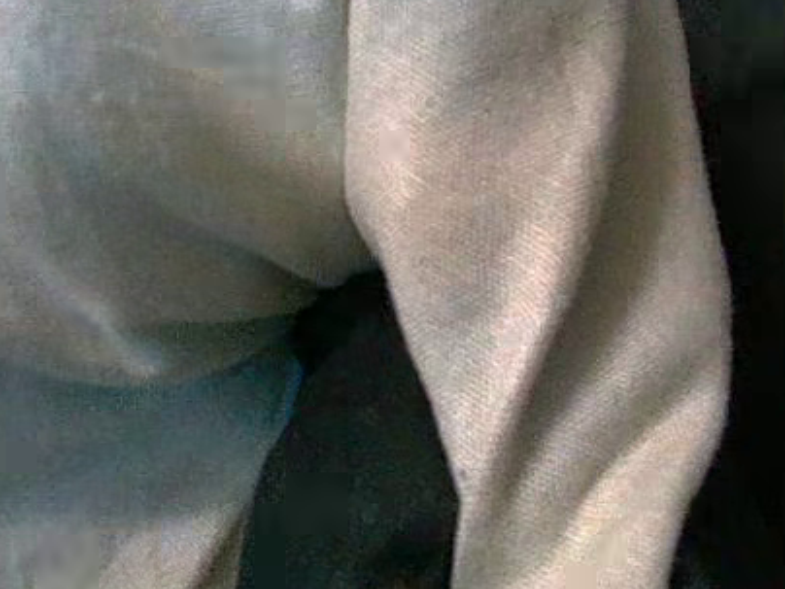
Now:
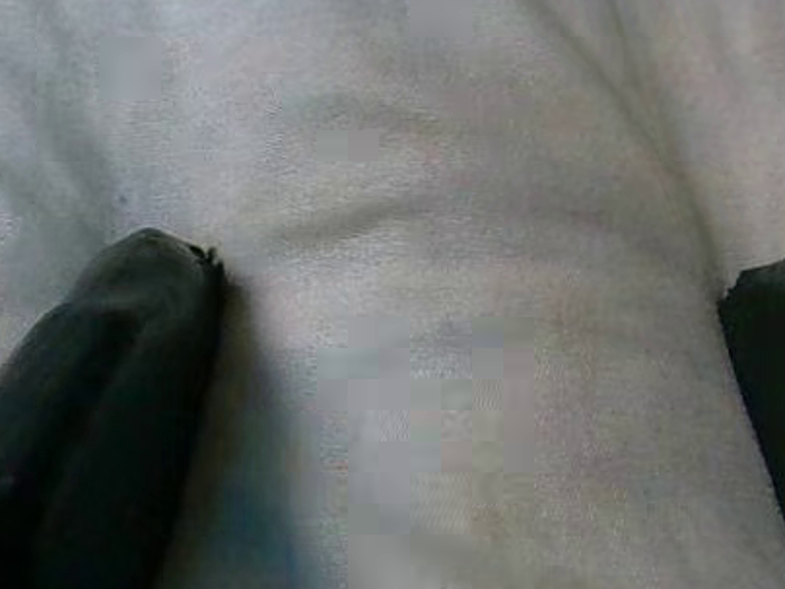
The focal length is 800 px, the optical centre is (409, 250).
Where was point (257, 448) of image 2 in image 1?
out of view
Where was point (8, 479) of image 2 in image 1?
on the gripper
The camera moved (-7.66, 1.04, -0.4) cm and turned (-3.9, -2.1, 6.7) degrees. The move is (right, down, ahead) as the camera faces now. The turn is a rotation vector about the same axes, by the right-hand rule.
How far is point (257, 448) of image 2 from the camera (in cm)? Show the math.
In image 1: out of view, so can't triangulate
Estimated depth ≈ 8.4 cm
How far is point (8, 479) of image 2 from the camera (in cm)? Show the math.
In image 1: it moves with the camera, so can't triangulate
Estimated depth ≈ 5.8 cm
